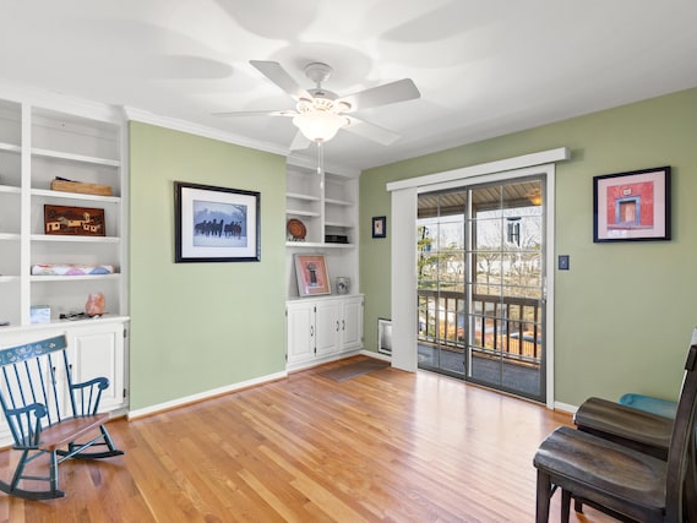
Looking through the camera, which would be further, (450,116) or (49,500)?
(450,116)

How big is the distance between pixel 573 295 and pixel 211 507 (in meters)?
3.09

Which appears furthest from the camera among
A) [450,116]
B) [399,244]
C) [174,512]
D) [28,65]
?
[399,244]

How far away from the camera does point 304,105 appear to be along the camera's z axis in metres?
2.14

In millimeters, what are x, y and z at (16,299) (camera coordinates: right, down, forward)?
(-2604, 298, 2926)

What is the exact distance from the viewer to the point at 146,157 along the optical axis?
3.19m

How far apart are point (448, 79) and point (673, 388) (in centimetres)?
273

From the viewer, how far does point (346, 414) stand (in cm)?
321

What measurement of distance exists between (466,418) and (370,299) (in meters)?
2.18

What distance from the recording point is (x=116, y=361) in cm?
309

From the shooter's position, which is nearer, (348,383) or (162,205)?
(162,205)

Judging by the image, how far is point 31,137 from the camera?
293 centimetres

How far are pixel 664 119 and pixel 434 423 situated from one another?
2.86m

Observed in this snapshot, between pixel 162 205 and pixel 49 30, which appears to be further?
pixel 162 205

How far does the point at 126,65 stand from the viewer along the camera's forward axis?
2370 mm

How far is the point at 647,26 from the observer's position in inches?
76.2

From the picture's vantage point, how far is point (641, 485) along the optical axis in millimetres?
1465

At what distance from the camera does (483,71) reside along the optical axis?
2413 mm

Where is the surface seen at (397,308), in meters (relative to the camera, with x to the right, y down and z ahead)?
(0.60, 0.57, 4.57)

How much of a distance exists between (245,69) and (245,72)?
5 cm

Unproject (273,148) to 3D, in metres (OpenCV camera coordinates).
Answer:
(-0.81, -1.22, 4.03)

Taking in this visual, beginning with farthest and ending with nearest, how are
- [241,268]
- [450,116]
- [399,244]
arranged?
[399,244] → [241,268] → [450,116]

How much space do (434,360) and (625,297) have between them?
2.05 m
